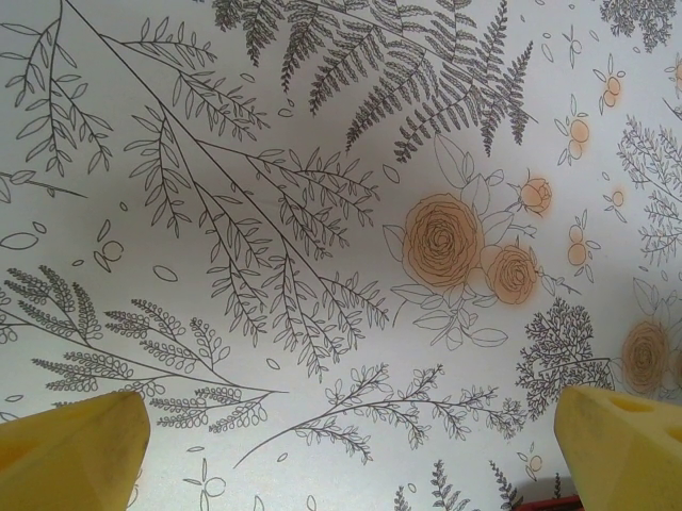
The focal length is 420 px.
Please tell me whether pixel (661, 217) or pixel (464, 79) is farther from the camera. Pixel (661, 217)
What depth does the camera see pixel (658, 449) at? Roughly 0.064 m
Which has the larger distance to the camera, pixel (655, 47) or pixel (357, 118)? Pixel (655, 47)
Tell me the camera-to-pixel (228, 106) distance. Roughly 0.140 m
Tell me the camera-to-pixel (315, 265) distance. Roughly 0.152 m
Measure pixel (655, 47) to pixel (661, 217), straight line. Roughly 0.094 m
